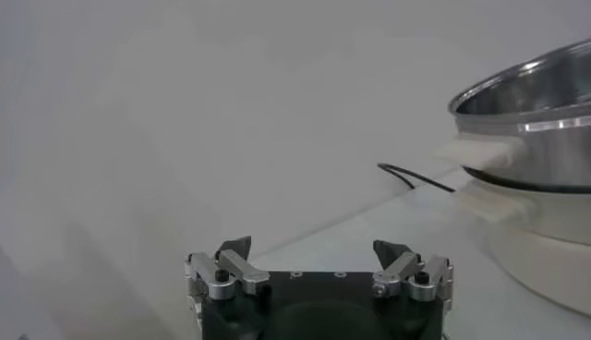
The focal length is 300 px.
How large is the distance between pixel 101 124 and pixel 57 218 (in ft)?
0.677

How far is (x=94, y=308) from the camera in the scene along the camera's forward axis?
643mm

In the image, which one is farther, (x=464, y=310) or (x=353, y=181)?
(x=353, y=181)

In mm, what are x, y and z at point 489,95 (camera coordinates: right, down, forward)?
(260, -102, 405)

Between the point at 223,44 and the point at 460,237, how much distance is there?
0.539 m

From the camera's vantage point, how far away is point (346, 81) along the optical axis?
62.8 cm

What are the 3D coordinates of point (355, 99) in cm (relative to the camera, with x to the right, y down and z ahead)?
(12.4, -15.1, 64.0)

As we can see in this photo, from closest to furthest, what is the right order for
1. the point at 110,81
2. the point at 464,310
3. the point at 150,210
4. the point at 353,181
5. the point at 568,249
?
the point at 568,249
the point at 464,310
the point at 110,81
the point at 150,210
the point at 353,181

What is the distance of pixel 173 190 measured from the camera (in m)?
0.612

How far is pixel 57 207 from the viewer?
1.899 ft

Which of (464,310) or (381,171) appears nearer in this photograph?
(464,310)

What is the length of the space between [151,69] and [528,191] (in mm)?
593

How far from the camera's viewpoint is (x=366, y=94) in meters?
0.642

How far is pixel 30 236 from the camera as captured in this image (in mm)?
583

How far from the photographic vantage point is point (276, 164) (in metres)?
0.640

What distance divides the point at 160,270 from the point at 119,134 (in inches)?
11.60

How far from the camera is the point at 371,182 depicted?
69.1 cm
